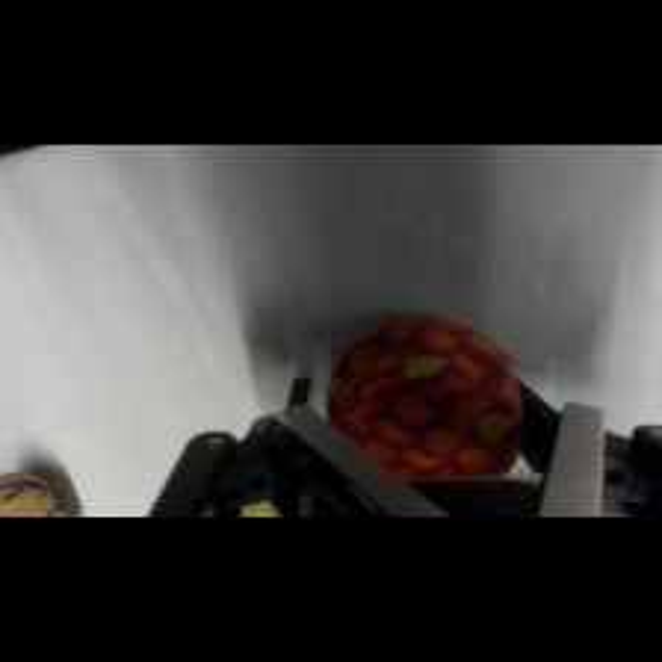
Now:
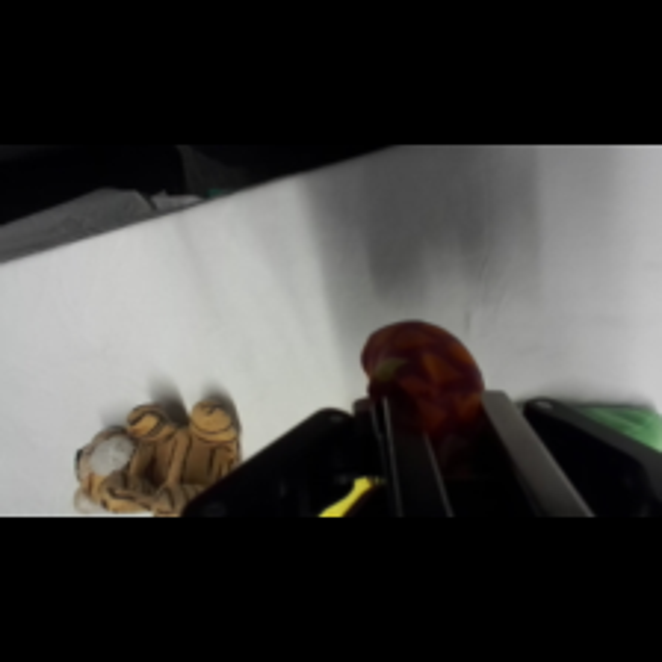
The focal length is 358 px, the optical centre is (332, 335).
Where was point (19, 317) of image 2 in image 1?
out of view
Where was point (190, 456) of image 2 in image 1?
out of view
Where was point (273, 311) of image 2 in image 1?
[118, 341]
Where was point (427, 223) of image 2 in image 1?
[355, 214]
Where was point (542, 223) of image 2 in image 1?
[532, 225]
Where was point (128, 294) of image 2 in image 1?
out of view
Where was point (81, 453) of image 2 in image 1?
out of view
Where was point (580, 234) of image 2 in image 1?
[588, 247]
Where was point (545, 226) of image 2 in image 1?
[536, 230]
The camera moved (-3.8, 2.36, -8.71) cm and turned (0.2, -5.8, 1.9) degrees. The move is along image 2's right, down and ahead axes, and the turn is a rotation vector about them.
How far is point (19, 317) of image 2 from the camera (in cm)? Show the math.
In image 1: out of view, so can't triangulate
Estimated depth ≈ 29.9 cm
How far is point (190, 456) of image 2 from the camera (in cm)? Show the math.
In image 1: out of view, so can't triangulate
Estimated depth ≈ 27.0 cm
